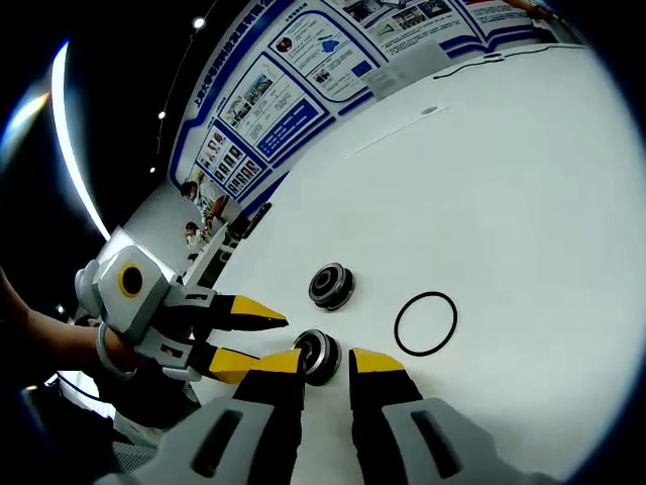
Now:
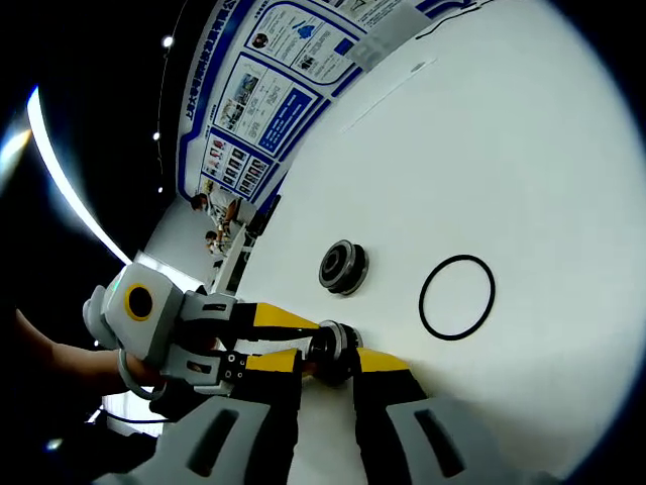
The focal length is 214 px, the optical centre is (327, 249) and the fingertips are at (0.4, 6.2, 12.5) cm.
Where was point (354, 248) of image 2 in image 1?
[345, 271]
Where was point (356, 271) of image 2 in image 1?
[344, 291]
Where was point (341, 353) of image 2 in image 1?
[323, 359]
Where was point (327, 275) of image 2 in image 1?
[318, 291]
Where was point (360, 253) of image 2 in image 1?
[349, 276]
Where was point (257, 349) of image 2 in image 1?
[227, 341]
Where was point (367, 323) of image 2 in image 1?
[347, 337]
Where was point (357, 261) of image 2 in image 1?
[346, 283]
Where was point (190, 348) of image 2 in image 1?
[166, 333]
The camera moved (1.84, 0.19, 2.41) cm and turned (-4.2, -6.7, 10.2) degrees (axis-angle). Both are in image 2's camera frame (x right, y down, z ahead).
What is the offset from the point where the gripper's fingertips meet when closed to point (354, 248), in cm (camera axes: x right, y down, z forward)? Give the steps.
In image 1: (345, 271)
Lens distortion: small
With the camera's turn undone = (345, 271) rotated by (4.2, 6.7, -10.2) degrees = (373, 250)
Parallax in x = 373 - 354 = 19 px
Pixels from centre = 373 - 327 = 46 px
Depth = (focal length · move right - pixels from centre · move ahead) / parallax = (214 · 1.84 - 46 · 2.41) / 19 = (393.76 - 110.86) / 19 = 282.9 / 19 = 14.9 cm
Right of the camera = (x - centre x) · depth / focal length = (354 - 327) · 14.9 / 214 = 1.9 cm
Down from the camera = (y - centre y) · depth / focal length = (248 - 249) · 14.9 / 214 = -0.1 cm
From the fingertips = (right, down, depth) - fingertips = (1.9, -0.1, 14.9) - (0.4, 6.2, 12.5) = (1.5, -6.3, 2.4) cm
Between the fingers? no
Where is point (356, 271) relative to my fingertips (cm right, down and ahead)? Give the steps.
In image 1: (344, 291)
Lens distortion: small
With the camera's turn undone = (344, 291) rotated by (4.2, 6.7, -10.2) degrees = (375, 270)
Parallax in x = 375 - 356 = 19 px
Pixels from centre = 375 - 327 = 48 px
Depth = (focal length · move right - pixels from centre · move ahead) / parallax = (214 · 1.84 - 48 · 2.41) / 19 = (393.76 - 115.68) / 19 = 278.08 / 19 = 14.6 cm
Right of the camera = (x - centre x) · depth / focal length = (356 - 327) · 14.6 / 214 = 2.0 cm
Down from the camera = (y - centre y) · depth / focal length = (271 - 249) · 14.6 / 214 = 1.5 cm
From the fingertips = (right, down, depth) - fingertips = (2.0, 1.5, 14.6) - (0.4, 6.2, 12.5) = (1.6, -4.7, 2.1) cm
Between the fingers? no
